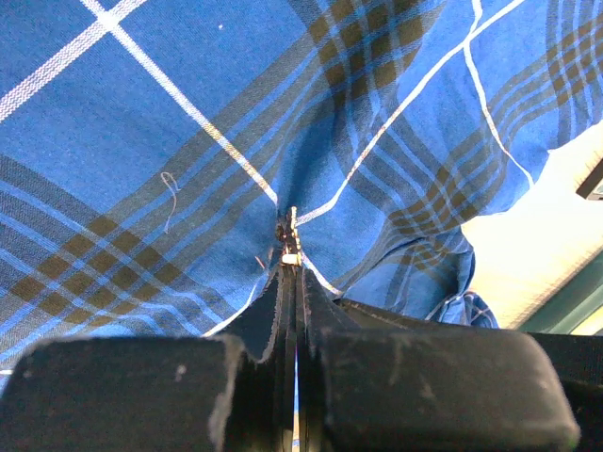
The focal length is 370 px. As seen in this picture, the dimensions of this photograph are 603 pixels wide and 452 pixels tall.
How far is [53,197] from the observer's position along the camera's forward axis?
105 millimetres

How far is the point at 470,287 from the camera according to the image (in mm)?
337

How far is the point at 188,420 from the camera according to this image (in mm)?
29

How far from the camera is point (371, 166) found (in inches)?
6.07

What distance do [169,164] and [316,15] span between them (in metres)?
0.065

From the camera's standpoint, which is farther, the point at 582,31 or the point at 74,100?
the point at 582,31

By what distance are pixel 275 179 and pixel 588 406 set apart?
0.474ft

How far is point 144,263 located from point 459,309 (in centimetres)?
22.5

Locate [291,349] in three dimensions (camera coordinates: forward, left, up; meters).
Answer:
(0.078, 0.002, -0.026)

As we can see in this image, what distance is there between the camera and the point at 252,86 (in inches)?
4.57

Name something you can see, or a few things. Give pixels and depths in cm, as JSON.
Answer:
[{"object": "fabric", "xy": [142, 141], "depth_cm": 10.8}]

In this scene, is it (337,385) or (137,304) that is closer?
(337,385)

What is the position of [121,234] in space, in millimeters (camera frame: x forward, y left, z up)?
(118, 58, -2)

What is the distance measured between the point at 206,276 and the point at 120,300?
0.101ft

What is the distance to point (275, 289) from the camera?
114 millimetres

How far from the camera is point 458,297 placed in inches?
9.98

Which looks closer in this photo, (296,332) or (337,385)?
(337,385)

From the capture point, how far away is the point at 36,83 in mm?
91
